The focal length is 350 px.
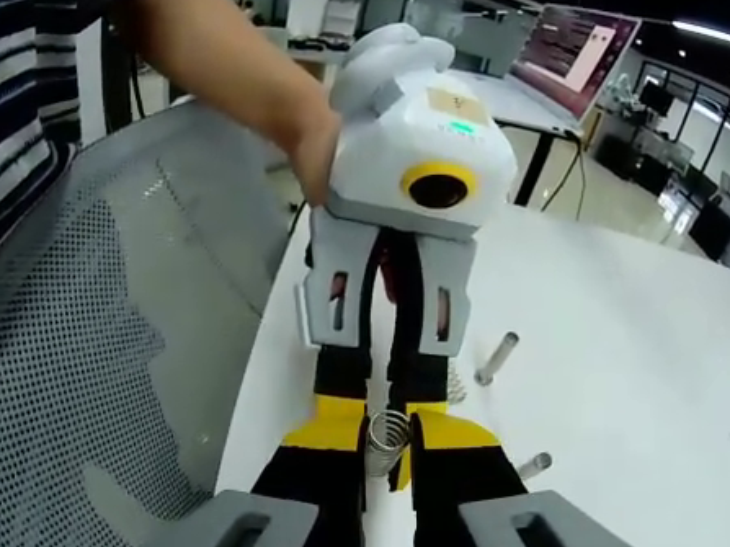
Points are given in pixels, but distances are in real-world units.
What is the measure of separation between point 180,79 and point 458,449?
0.265 meters

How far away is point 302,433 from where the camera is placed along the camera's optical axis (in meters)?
0.093

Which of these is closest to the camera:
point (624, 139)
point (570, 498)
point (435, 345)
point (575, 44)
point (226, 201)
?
point (435, 345)

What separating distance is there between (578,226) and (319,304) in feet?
1.901

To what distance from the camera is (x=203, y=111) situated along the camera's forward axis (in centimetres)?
25.4

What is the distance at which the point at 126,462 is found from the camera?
157 mm

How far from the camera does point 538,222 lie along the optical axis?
0.514 m

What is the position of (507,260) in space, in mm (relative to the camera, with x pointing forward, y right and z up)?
(419, 182, 16)

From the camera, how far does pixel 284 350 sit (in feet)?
0.893

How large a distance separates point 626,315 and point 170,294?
52.2cm

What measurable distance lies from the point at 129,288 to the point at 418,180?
20.5cm

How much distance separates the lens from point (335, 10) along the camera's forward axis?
4.416 m

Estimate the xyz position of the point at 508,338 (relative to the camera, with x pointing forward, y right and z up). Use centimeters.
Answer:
(23.5, 10.5, -4.8)

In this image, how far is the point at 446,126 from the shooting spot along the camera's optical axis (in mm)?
105

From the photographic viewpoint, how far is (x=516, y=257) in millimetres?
427

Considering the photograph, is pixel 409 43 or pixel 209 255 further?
pixel 209 255

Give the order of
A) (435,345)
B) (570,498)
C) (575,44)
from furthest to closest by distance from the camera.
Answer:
(575,44) → (570,498) → (435,345)

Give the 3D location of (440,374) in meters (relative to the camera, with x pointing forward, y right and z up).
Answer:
(0.154, 0.035, -0.047)

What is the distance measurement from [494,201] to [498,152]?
0.025 m

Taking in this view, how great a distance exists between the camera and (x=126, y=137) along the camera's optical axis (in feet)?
0.609

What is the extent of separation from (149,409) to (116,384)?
0.031 m

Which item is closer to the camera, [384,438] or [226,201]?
[384,438]

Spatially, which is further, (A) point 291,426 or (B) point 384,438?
(A) point 291,426
